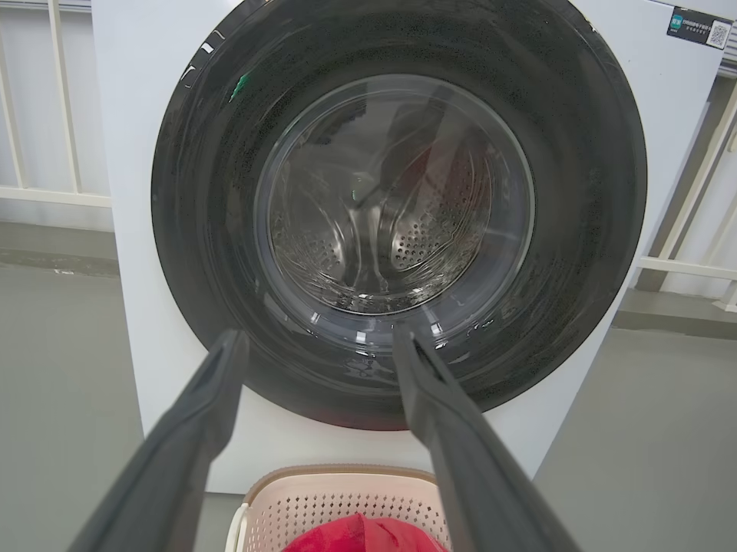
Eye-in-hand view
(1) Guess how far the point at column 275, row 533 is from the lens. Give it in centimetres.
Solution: 45.4 cm
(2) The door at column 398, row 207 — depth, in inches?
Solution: 16.0 in
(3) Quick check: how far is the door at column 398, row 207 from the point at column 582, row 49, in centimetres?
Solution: 20.2 cm
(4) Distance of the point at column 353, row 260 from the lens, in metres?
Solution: 0.432 m
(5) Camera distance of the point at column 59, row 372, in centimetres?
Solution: 68.0 cm
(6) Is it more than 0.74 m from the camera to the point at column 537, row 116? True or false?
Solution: false
